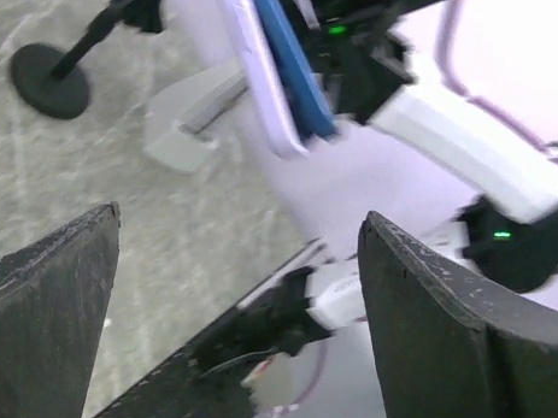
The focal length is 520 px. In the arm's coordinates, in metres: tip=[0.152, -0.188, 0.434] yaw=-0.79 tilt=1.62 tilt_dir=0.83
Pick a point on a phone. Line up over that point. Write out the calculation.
Phone: pixel (257, 21)
Spot straight below the gripper: left of the picture
Error right in the picture ≈ -0.005 m (measured parallel to the ground, though from here the point appears right of the landing spot)
Error up in the picture ≈ 0.084 m
Picture right, in the arm's axes = (cos(yaw), sin(yaw)) = (cos(-0.79), sin(-0.79)) = (0.704, -0.710)
Picture up, in the arm's axes = (-sin(yaw), cos(yaw)) = (0.710, 0.704)
Move = error right * picture right + error up * picture up = -0.005 * (0.704, -0.710) + 0.084 * (0.710, 0.704) = (0.056, 0.063) m
New position = tip + move = (0.152, -0.188) + (0.056, 0.063) = (0.208, -0.125) m
Distance to move = sqrt(0.056^2 + 0.063^2) = 0.084 m
Lined up before the move (within 0.02 m)? 0.084 >= 0.02, so no
